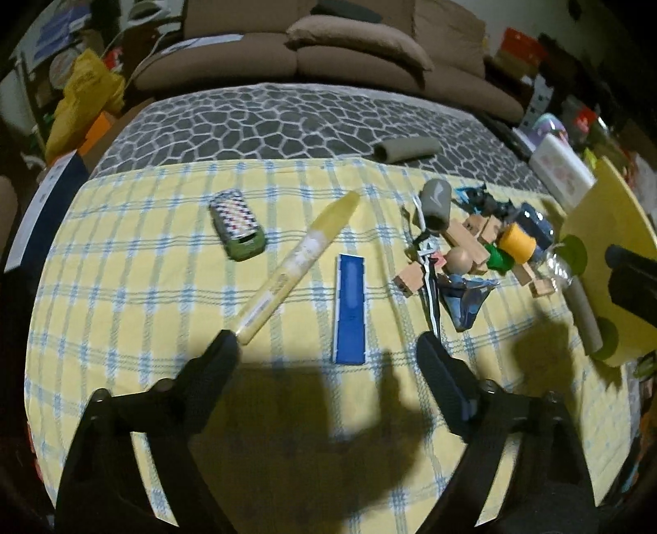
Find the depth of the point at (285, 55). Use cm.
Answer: 63.2cm
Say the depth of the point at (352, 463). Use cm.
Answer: 10.9cm
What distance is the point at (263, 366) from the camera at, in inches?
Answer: 5.2in
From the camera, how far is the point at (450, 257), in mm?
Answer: 183mm
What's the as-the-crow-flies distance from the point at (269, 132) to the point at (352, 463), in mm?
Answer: 316mm
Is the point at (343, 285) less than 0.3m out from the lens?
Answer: Yes
